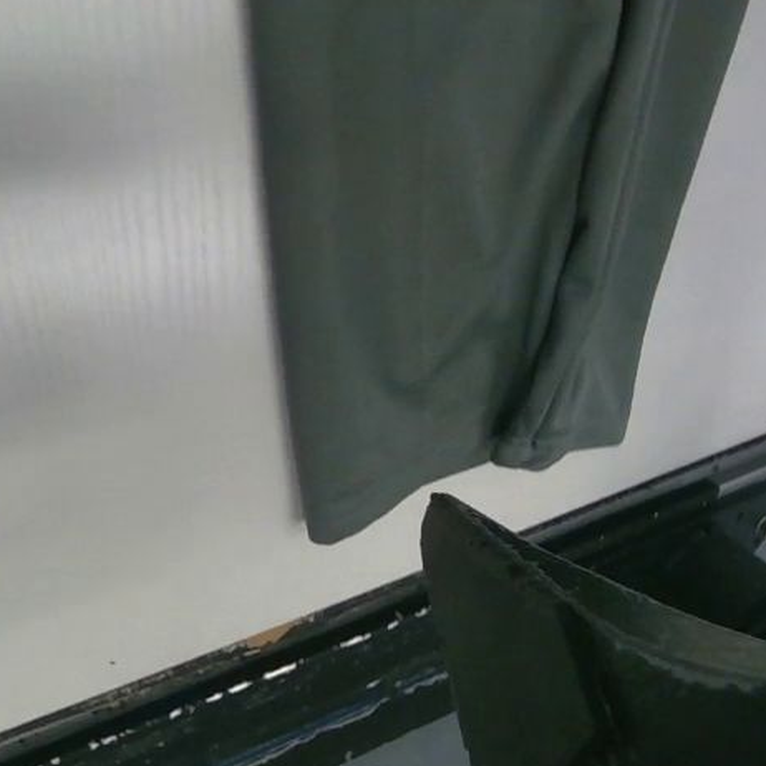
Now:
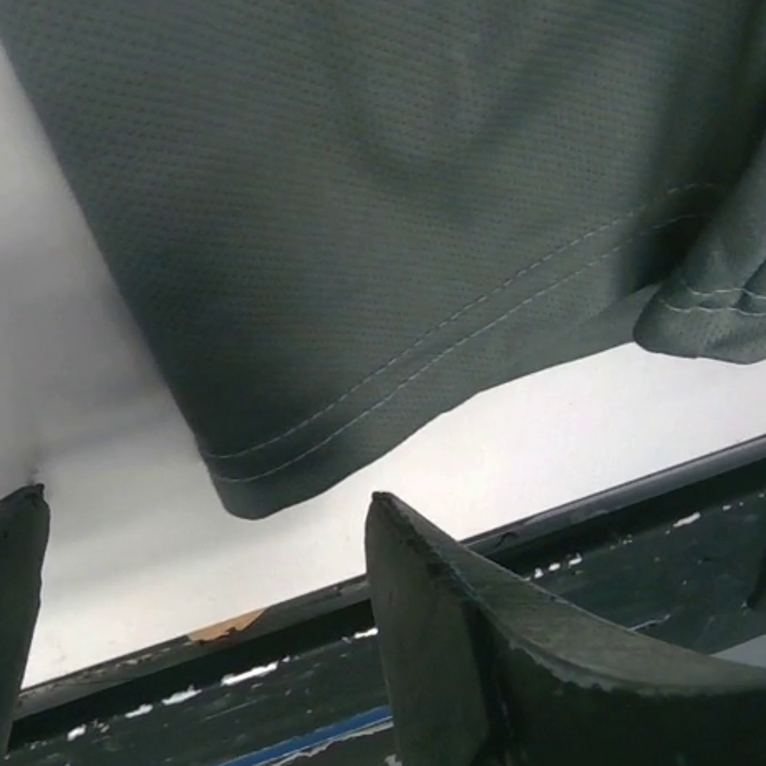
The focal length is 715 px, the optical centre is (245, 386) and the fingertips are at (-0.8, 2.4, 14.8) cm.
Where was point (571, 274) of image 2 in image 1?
[463, 430]
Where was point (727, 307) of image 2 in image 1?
[527, 446]
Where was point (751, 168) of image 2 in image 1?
[532, 389]
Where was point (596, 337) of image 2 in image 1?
[474, 459]
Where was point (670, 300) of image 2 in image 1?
[505, 443]
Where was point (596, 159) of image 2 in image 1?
[472, 384]
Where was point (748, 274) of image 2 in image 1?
[534, 432]
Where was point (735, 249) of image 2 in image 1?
[527, 421]
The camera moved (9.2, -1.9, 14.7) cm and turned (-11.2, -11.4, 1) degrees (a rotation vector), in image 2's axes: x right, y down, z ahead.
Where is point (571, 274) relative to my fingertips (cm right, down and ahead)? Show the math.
Match in image 1: (463, 430)
Lens distortion: small
With the camera's turn undone = (463, 430) rotated by (11.2, 11.4, -1) degrees = (633, 281)
Disparity in x = 633 - 571 = 62 px
Pixels from centre = 633 - 245 = 388 px
Depth = (focal length * move right - pixels from centre * move ahead) / disparity = (715 * 9.2 - 388 * 14.7) / 62 = (6578 - 5703.6) / 62 = 874.4 / 62 = 14.1 cm
Right of the camera = (x - centre x) * depth / focal length = (571 - 245) * 14.1 / 715 = 6.4 cm
Down from the camera = (y - centre y) * depth / focal length = (274 - 386) * 14.1 / 715 = -2.2 cm
Offset = (right, down, depth) - fingertips = (6.4, -2.2, 14.1) - (-0.8, 2.4, 14.8) = (7.2, -4.6, -0.7) cm
Would the fingertips close on that exact spot? no
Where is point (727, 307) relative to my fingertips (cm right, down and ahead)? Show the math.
Match in image 1: (527, 446)
Lens distortion: small, but the shift is too small to rely on once the turn is undone
Estimated depth ~ 14.5 cm
Right of the camera = (x - centre x) * depth / focal length = (727 - 245) * 14.5 / 715 = 9.8 cm
Down from the camera = (y - centre y) * depth / focal length = (307 - 386) * 14.5 / 715 = -1.6 cm
Offset = (right, down, depth) - fingertips = (9.8, -1.6, 14.5) - (-0.8, 2.4, 14.8) = (10.6, -4.0, -0.3) cm
Would the fingertips close on that exact spot? no
